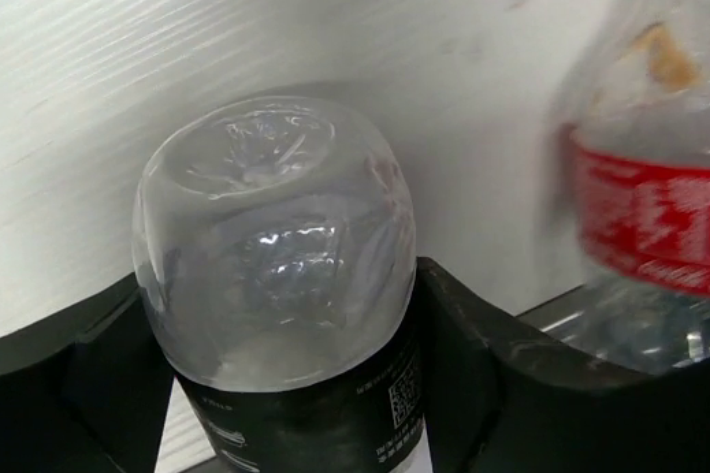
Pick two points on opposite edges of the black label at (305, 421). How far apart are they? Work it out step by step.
True size ~ 4.9 cm
Endpoints: (214, 447), (421, 390)
Size in pixels = sqrt((421 - 214)**2 + (447 - 390)**2) = 215 px
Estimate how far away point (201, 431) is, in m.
0.197
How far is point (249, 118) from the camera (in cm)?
12.5
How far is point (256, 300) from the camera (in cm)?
10.9
